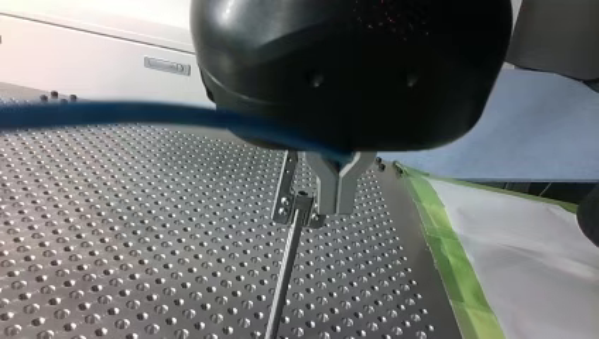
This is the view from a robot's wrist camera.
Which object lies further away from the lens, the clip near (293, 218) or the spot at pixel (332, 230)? The spot at pixel (332, 230) is farther.
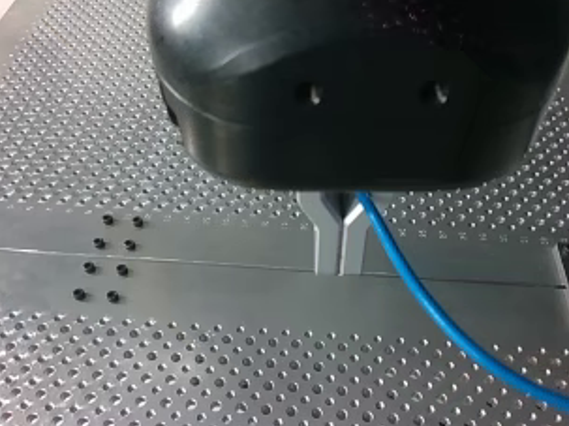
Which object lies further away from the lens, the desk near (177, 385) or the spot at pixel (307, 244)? The spot at pixel (307, 244) is farther.
